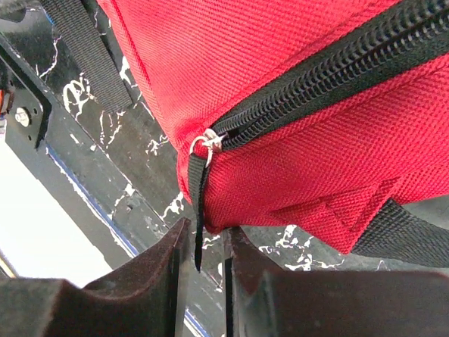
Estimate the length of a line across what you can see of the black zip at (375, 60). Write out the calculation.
True span: about 1.5 cm
Endpoints: (360, 27), (384, 80)
Apparent span = sqrt((384 - 360)^2 + (80 - 27)^2) = 58 px
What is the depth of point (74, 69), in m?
0.28
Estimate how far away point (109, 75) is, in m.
0.25
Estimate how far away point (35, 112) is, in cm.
32.5
